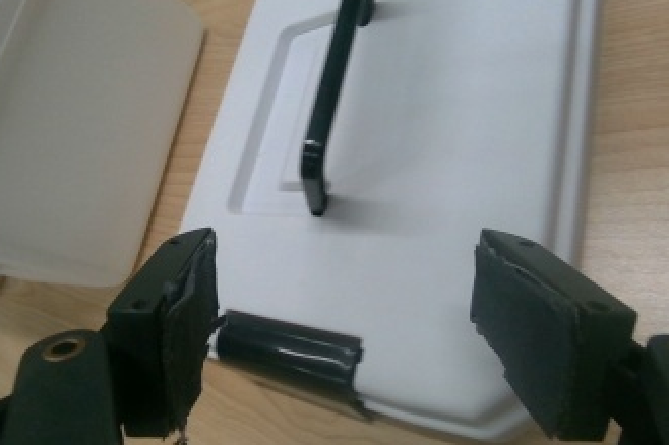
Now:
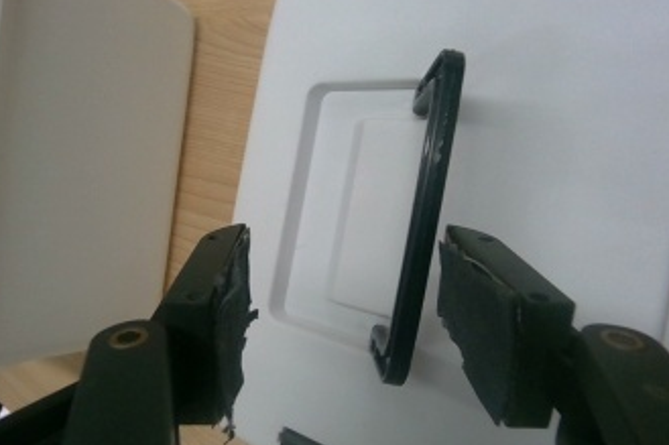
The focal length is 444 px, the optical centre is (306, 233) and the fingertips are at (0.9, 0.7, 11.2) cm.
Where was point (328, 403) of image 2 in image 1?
[287, 283]
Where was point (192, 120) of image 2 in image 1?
[191, 101]
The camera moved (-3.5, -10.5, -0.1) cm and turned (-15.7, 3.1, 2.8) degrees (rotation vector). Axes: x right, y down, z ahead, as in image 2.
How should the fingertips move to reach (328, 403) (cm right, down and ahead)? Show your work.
In image 1: (287, 283)
Lens distortion: small
Corrected for the turn = (287, 283) rotated by (15.7, -3.1, -2.8) degrees = (262, 162)
Parallax in y = 162 - 403 = -241 px
Pixels from centre = 162 - 233 = -71 px
Depth = (focal length · move down - pixels from centre · move ahead) / parallax = (444 · (-10.5) - (-71) · (-0.1)) / (-241) = (-4662 - 7.1) / (-241) = -4669.1 / (-241) = 19.4 cm
Right of the camera = (x - centre x) · depth / focal length = (328 - 306) · 19.4 / 444 = 1.0 cm
Down from the camera = (y - centre y) · depth / focal length = (403 - 233) · 19.4 / 444 = 7.4 cm
Offset = (right, down, depth) - fingertips = (1.0, 7.4, 19.4) - (0.9, 0.7, 11.2) = (0.1, 6.7, 8.2) cm
Between the fingers? no
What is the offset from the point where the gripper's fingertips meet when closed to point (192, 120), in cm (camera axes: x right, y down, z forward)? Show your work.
In image 1: (191, 101)
Lens distortion: small
Corrected for the turn = (191, 101) rotated by (15.7, -3.1, -2.8) degrees = (137, -43)
Parallax in y = -43 - 120 = -163 px
Pixels from centre = -43 - 233 = -276 px
Depth = (focal length · move down - pixels from centre · move ahead) / parallax = (444 · (-10.5) - (-276) · (-0.1)) / (-163) = (-4662 - 27.6) / (-163) = -4689.6 / (-163) = 28.8 cm
Right of the camera = (x - centre x) · depth / focal length = (192 - 306) · 28.8 / 444 = -7.4 cm
Down from the camera = (y - centre y) · depth / focal length = (120 - 233) · 28.8 / 444 = -7.3 cm
Offset = (right, down, depth) - fingertips = (-7.4, -7.3, 28.8) - (0.9, 0.7, 11.2) = (-8.3, -8.0, 17.6) cm
Between the fingers? no
